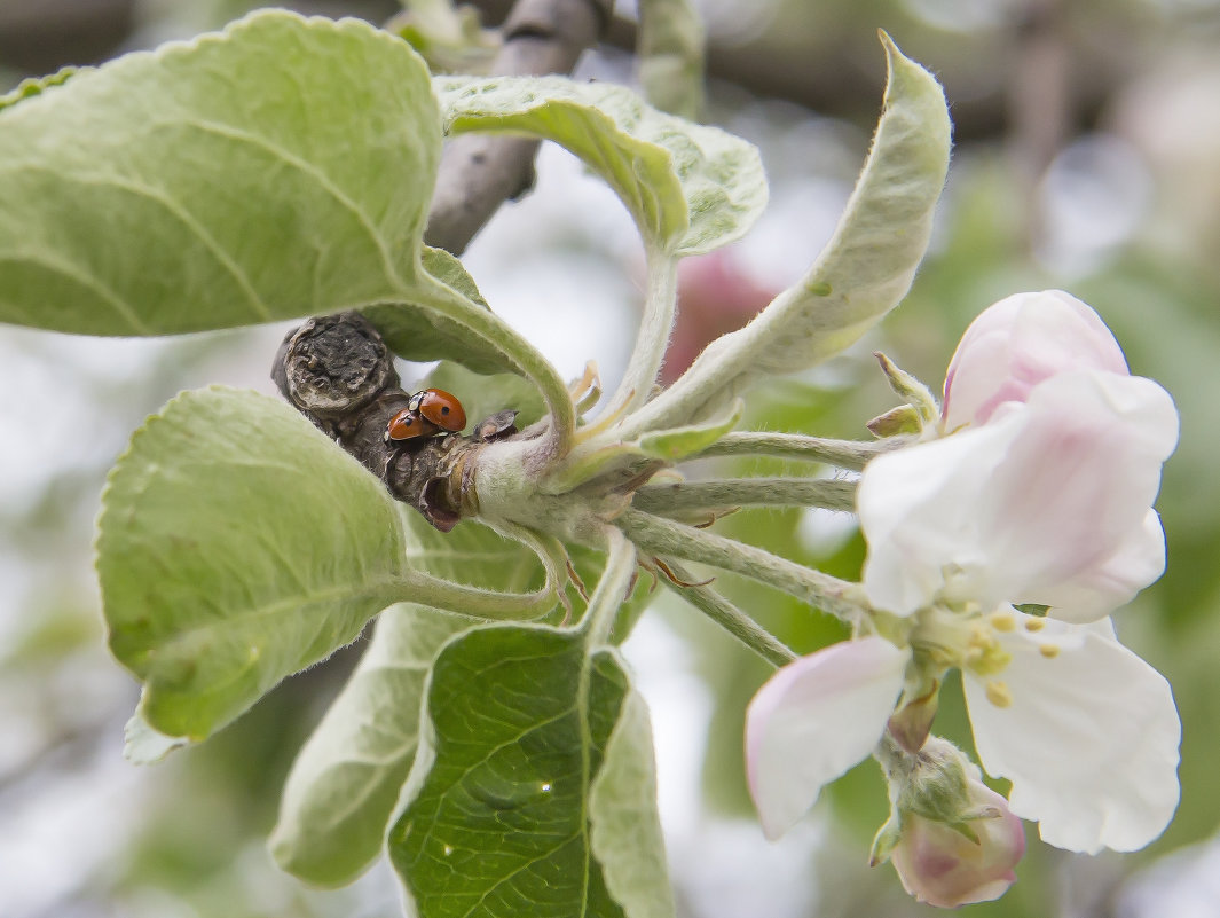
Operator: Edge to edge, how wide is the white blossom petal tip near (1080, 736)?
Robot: 1.5cm
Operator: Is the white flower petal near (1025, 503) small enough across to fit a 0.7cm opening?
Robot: No
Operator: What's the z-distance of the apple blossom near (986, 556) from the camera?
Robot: 15.3cm
